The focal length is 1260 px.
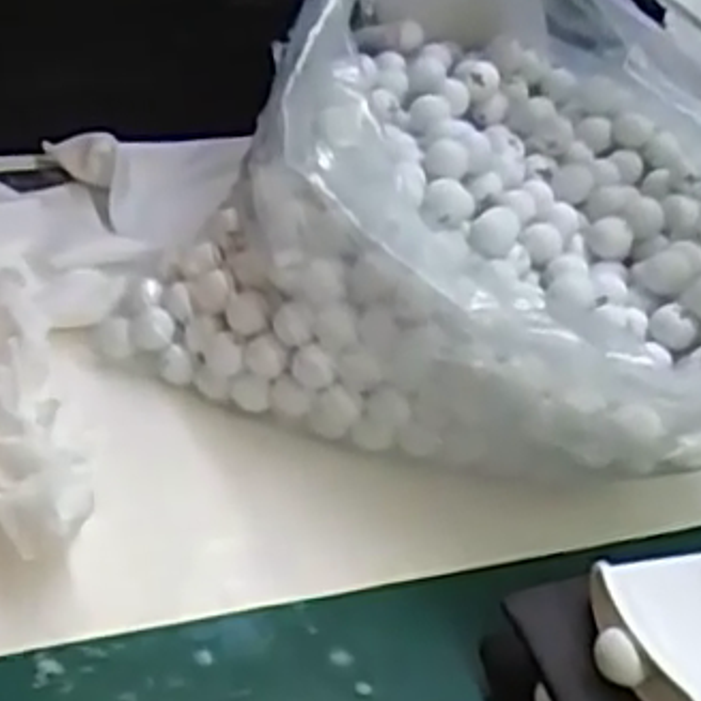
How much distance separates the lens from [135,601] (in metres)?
0.39

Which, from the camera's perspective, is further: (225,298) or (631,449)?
(225,298)

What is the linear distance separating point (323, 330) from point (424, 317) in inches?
1.57

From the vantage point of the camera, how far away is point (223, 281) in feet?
1.53

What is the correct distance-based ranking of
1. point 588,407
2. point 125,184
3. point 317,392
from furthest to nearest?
point 125,184 > point 317,392 > point 588,407

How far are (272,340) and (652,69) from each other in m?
0.18

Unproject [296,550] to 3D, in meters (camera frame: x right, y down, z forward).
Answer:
(-0.019, 0.068, 0.428)

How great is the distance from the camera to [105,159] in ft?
1.83

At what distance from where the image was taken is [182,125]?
585 millimetres

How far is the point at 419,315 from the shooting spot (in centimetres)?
42.0

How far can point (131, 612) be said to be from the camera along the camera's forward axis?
39.3 cm

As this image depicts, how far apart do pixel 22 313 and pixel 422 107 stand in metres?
0.19

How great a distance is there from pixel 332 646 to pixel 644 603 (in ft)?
0.32

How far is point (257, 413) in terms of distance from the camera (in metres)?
0.47

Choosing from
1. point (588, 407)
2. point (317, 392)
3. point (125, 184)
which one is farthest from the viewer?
point (125, 184)

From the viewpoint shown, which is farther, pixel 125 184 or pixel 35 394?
pixel 125 184

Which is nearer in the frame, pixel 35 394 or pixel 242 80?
pixel 35 394

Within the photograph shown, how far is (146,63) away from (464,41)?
0.476ft

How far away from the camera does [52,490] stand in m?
0.38

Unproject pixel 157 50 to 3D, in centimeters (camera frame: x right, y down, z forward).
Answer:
(-8.8, -13.7, 56.7)

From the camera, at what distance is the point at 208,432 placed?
1.510ft

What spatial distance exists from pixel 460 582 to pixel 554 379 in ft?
0.26

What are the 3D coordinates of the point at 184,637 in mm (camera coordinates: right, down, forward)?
(-52, 90, 393)
